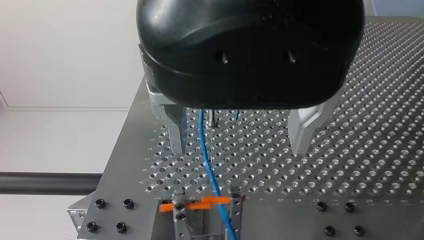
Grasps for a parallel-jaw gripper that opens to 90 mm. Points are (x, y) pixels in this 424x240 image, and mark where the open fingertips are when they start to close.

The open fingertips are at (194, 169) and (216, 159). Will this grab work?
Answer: Yes

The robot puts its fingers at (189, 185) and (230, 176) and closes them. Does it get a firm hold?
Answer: Yes

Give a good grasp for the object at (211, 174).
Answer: [[197, 174], [219, 171]]

